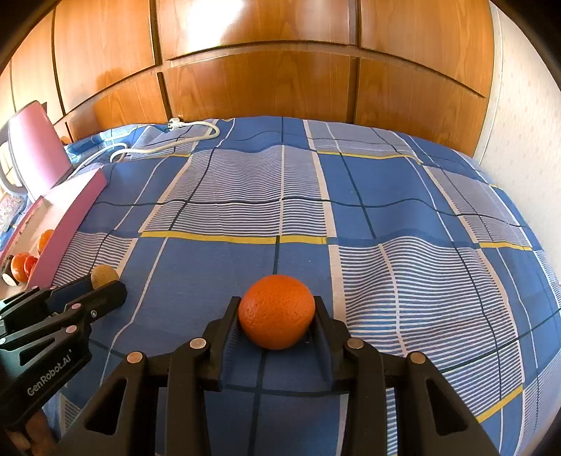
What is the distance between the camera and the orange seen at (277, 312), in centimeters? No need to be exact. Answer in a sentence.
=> The camera sees the orange seen at (277, 312) at a depth of 9 cm.
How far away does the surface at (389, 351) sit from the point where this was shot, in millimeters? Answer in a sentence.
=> Measured from the camera, the surface at (389, 351) is 95 mm away.
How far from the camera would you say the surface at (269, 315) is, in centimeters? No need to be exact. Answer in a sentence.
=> The camera sees the surface at (269, 315) at a depth of 9 cm.
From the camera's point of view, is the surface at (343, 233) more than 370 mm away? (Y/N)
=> N
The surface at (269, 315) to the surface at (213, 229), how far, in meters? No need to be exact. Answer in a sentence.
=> As the crow flies, the surface at (269, 315) to the surface at (213, 229) is 0.10 m.
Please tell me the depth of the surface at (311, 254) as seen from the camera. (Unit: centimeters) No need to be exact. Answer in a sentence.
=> In camera coordinates, the surface at (311, 254) has a depth of 15 cm.
